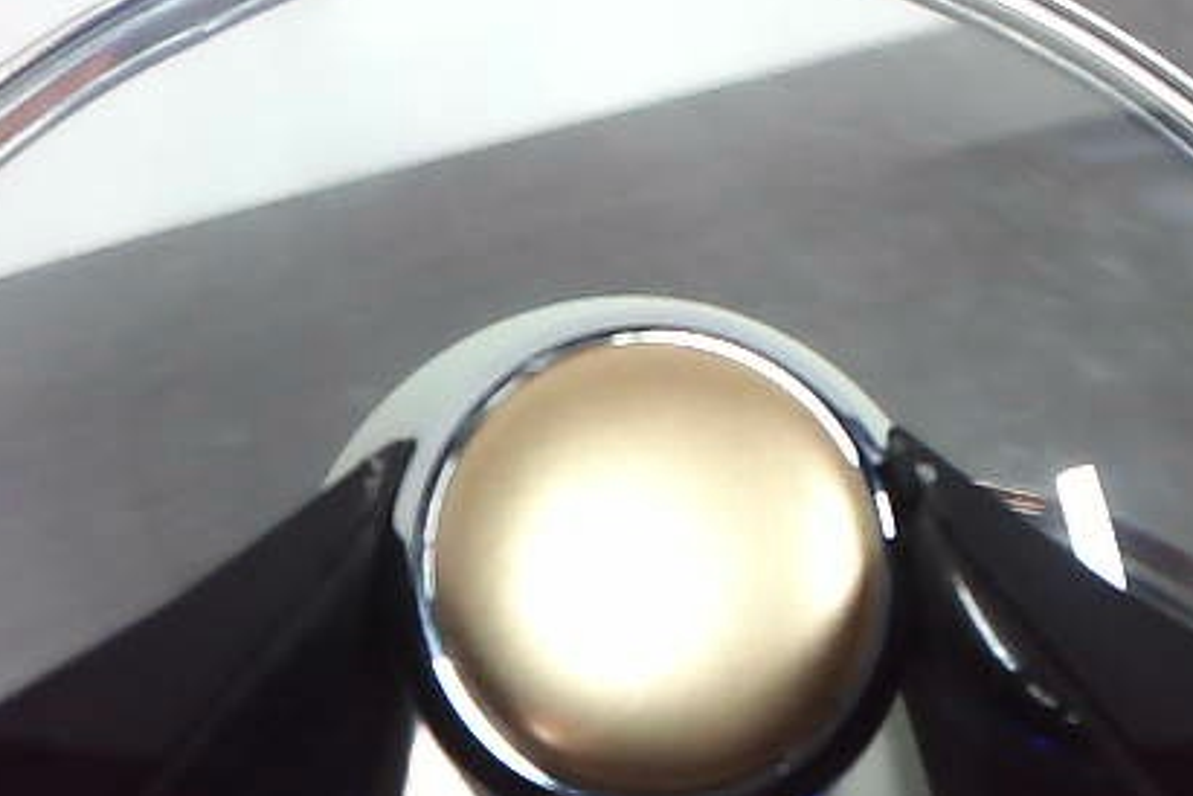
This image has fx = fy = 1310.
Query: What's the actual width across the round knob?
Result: approx. 3.4 centimetres
